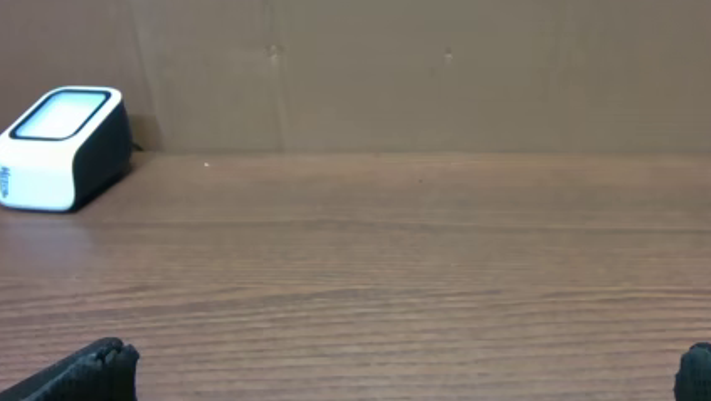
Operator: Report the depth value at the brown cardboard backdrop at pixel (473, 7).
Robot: 54.8 cm
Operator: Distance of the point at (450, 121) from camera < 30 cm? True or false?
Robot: false
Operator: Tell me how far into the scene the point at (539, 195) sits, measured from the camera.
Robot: 52.6 cm
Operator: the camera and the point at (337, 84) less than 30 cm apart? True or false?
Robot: false
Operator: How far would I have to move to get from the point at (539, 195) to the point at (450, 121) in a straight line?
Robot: 14.3 cm
